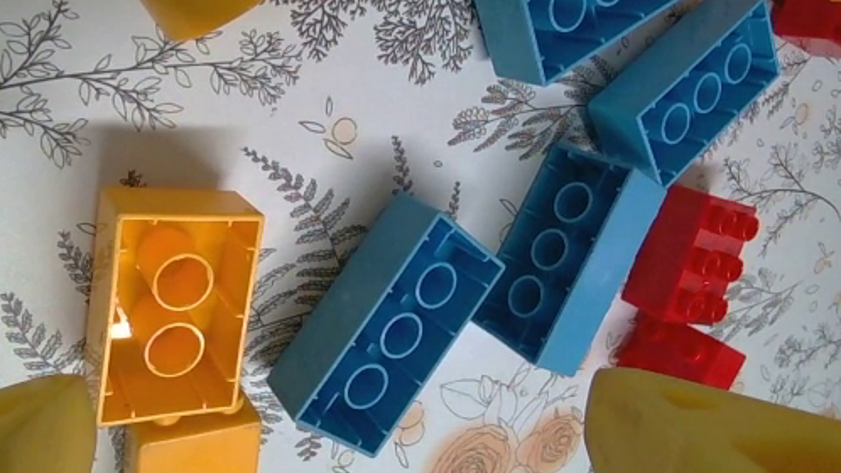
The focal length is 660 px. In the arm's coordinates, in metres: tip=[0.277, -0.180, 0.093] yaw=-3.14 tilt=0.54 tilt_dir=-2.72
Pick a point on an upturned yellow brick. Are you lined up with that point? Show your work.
Upturned yellow brick: pixel (176, 301)
Spot straight below the gripper: (211, 261)
Gap right in the picture ≈ -0.009 m
Gap up in the picture ≈ -0.007 m
Picture right, in the arm's axes = (cos(yaw), sin(yaw)) = (cos(-3.14), sin(-3.14)) = (-1.000, -0.002)
Picture up, in the arm's axes = (-sin(yaw), cos(yaw)) = (0.002, -1.000)
Move = gap right × picture right + gap up × picture up = -0.009 × (-1.000, -0.002) + (-0.007) × (0.002, -1.000) = (0.009, 0.007) m
Goal = tip + move = (0.277, -0.180) + (0.009, 0.007) = (0.286, -0.173) m
Distance to move = √(0.009² + 0.007²) = 0.011 m
Lined up (within 0.02 m)? 0.011 < 0.02, so yes
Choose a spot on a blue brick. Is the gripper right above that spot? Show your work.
Blue brick: pixel (387, 323)
Spot straight below the gripper: (211, 261)
Gap right in the picture ≈ 0.044 m
Gap up in the picture ≈ -0.025 m
Picture right, in the arm's axes = (cos(yaw), sin(yaw)) = (cos(-3.14), sin(-3.14)) = (-1.000, -0.002)
Picture up, in the arm's axes = (-sin(yaw), cos(yaw)) = (0.002, -1.000)
Move = gap right × picture right + gap up × picture up = 0.044 × (-1.000, -0.002) + (-0.025) × (0.002, -1.000) = (-0.044, 0.025) m
Goal = tip + move = (0.277, -0.180) + (-0.044, 0.025) = (0.233, -0.155) m
Distance to move = √((-0.044)² + 0.025²) = 0.051 m
Lined up (within 0.02 m)? 0.051 ≥ 0.02, so no
